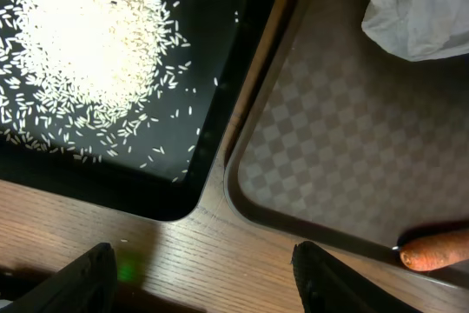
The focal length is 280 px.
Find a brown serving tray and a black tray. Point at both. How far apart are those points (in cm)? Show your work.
Brown serving tray: at (352, 170), depth: about 24.6 cm
Black tray: at (124, 187), depth: about 23.3 cm
Offset across the image: about 19.6 cm
Depth offset = 24.6 - 23.3 = 1.3 cm
Distance = sqrt(offset across the image^2 + depth offset^2) = sqrt(19.6^2 + 1.3^2) = 19.6 cm
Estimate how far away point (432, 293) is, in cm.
30.4
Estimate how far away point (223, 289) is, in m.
0.286
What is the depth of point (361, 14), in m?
0.205
